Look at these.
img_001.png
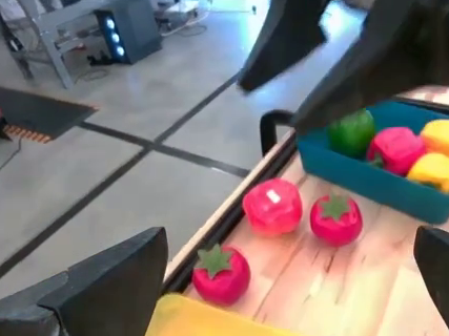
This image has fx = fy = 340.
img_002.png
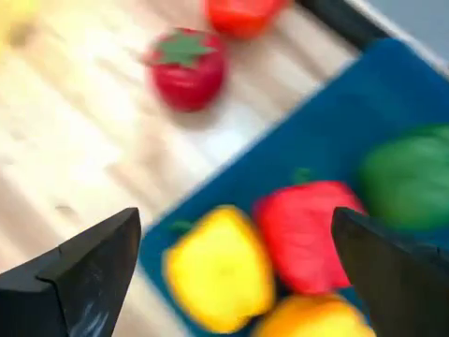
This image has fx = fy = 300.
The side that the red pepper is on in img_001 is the right.
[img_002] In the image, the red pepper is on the right.
